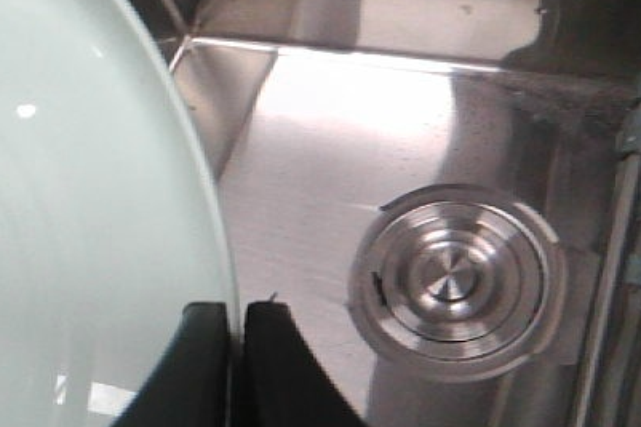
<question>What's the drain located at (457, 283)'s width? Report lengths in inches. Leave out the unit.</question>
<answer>5.1</answer>
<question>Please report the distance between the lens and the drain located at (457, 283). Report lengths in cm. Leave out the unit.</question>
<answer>51.2</answer>
